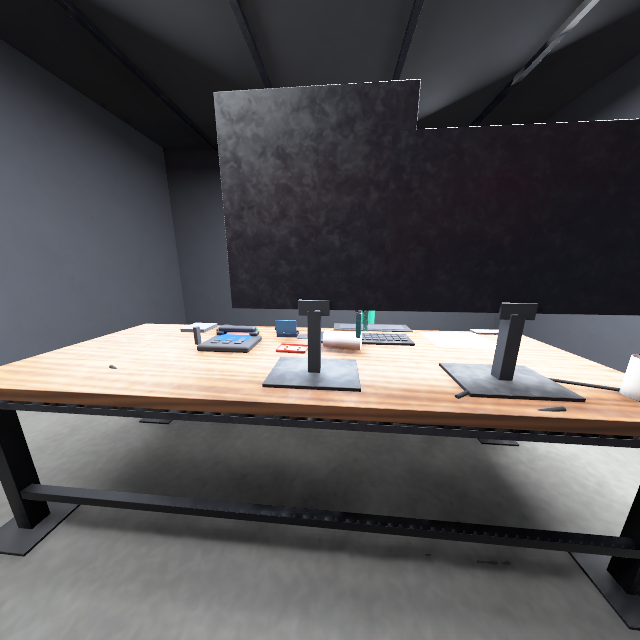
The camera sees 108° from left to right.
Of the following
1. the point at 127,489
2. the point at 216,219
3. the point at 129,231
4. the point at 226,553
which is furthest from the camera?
the point at 216,219

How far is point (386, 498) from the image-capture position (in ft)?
3.91

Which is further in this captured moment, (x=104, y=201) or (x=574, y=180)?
(x=104, y=201)

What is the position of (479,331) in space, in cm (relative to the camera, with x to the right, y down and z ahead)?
(106.4, 7.7, 152.8)

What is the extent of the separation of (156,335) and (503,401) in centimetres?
181.6

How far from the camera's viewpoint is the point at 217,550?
0.97 metres

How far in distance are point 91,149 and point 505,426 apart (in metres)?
4.76

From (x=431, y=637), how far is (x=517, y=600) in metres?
0.36

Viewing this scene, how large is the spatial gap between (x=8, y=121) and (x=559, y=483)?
203.77 inches

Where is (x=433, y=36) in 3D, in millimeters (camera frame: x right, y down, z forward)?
(1025, -2560, 2068)

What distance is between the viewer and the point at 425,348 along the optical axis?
1.25 m

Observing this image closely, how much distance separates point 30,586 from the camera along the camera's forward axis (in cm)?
86.1

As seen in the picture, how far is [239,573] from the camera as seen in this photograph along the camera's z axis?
899mm

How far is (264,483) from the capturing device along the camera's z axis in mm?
1273

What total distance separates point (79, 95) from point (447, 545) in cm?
530.6

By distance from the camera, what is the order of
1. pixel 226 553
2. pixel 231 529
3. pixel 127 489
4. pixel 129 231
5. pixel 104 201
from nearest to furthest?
pixel 226 553, pixel 231 529, pixel 127 489, pixel 104 201, pixel 129 231

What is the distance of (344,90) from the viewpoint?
2.346ft

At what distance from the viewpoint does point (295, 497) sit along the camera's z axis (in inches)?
47.08

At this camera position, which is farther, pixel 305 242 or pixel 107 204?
pixel 107 204

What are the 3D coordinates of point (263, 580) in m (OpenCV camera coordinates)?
(-0.217, 1.000, 0.879)

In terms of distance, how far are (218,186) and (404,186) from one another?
172.71 inches

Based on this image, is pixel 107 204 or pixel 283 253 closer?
pixel 283 253

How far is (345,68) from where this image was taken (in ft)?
7.89
